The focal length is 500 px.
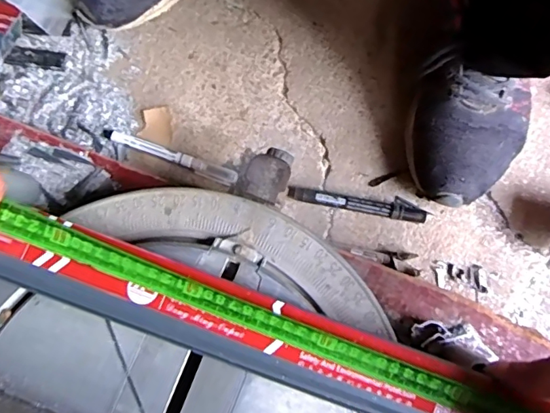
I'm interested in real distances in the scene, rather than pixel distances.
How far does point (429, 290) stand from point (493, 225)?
0.345 feet

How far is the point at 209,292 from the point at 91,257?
3.41 inches

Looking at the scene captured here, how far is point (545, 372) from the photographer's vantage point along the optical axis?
317 mm

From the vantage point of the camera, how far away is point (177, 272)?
0.357 m

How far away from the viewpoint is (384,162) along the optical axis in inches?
19.63

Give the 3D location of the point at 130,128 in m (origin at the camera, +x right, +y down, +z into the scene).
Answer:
(-0.145, -0.079, 0.517)

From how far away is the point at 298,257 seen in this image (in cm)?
39.9

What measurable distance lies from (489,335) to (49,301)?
363 mm

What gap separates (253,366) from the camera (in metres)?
0.367

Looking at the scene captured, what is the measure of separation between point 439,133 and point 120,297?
0.307 metres

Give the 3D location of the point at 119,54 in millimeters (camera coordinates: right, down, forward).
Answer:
(-160, -157, 532)

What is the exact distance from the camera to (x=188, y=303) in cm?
35.7

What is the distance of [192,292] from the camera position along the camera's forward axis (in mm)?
356

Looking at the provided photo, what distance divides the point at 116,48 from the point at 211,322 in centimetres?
32.5

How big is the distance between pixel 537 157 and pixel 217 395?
378 mm

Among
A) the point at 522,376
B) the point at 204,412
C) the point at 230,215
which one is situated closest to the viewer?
the point at 522,376

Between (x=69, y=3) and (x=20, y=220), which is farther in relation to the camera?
(x=69, y=3)

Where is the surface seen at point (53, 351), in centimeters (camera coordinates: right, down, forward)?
(-16.1, 10.5, 37.8)

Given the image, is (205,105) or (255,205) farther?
(205,105)

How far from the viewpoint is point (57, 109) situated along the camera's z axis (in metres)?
0.524

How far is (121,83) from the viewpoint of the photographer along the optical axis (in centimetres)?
52.7

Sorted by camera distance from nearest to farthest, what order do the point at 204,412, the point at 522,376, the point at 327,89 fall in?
the point at 522,376, the point at 204,412, the point at 327,89

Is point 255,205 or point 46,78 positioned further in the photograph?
point 46,78
